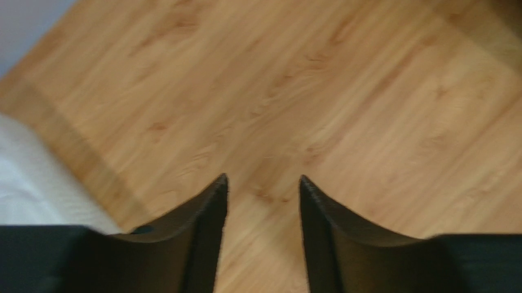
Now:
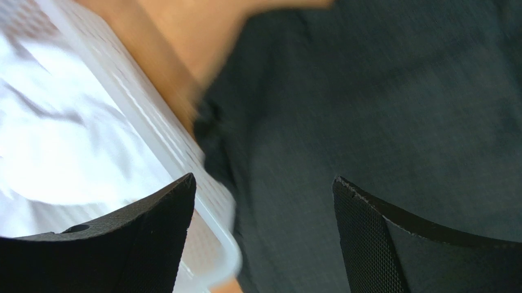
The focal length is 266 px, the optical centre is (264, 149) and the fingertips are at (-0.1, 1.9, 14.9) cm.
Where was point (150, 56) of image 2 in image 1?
[67, 148]
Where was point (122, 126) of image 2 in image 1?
[35, 206]
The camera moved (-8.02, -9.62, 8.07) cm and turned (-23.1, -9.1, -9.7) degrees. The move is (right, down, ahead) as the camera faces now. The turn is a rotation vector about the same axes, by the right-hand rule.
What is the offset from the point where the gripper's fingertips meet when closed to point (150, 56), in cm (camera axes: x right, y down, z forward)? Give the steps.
Same point in image 1: (67, 148)
Lens distortion: small
Corrected for the turn = (67, 148) rotated by (23.1, 9.1, 9.7) degrees = (121, 9)
Disparity in y = 9 - 56 = -47 px
Pixels from centre = 9 - 149 = -140 px
Depth = (focal length * move down - pixels from centre * move ahead) / disparity = (266 * (-9.62) - (-140) * 8.07) / (-47) = (-2558.92 - (-1129.8)) / (-47) = -1429.12 / (-47) = 30.4 cm
Right of the camera ≈ -13.2 cm
Down from the camera ≈ -10.7 cm
Offset = (right, down, depth) - fingertips = (-13.2, -10.7, 30.4) - (-0.1, 1.9, 14.9) = (-13.1, -12.6, 15.5) cm
Would the fingertips close on that exact spot? no
